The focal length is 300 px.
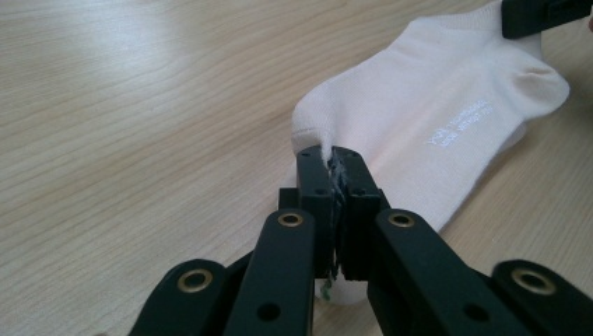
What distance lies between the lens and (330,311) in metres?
0.12

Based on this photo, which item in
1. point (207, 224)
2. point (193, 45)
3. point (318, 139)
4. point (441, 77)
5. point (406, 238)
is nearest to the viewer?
point (406, 238)

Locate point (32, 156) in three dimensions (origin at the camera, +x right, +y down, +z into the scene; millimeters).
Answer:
(-120, -6, 137)

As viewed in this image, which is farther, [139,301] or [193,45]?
[193,45]

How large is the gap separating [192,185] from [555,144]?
23.2 cm

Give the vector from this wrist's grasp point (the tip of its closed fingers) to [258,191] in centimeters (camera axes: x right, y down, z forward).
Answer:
(-2.8, 0.4, 3.3)

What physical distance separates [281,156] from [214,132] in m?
0.04

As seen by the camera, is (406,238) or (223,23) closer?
(406,238)

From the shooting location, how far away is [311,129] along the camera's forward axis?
0.345ft

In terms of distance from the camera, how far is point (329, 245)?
8.0cm

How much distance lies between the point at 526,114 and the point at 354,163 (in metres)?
0.13

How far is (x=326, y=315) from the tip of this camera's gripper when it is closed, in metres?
0.05

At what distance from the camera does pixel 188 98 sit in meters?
0.17

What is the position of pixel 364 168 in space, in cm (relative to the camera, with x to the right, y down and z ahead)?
(2.0, 0.0, 9.0)

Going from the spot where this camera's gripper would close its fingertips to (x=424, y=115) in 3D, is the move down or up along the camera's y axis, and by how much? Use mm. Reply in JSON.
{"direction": "up", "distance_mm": 33}

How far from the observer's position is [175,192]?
13.9 cm

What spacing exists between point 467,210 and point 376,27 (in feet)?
0.53

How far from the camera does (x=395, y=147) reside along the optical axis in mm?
132

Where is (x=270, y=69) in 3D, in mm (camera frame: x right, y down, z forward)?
(-17, -64, 196)

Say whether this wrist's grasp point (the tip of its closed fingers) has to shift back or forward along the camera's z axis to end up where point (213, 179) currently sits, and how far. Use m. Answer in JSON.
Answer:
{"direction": "forward", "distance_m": 0.032}

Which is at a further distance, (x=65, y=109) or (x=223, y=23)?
(x=223, y=23)

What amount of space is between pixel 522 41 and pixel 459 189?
0.13m

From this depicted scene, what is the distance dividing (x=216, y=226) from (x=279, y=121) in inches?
2.76

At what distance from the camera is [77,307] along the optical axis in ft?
0.36

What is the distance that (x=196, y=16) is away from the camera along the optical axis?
0.21 meters

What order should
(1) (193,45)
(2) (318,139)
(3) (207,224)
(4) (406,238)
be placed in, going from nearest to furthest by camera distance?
(4) (406,238)
(2) (318,139)
(3) (207,224)
(1) (193,45)

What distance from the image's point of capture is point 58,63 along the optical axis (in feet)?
0.55
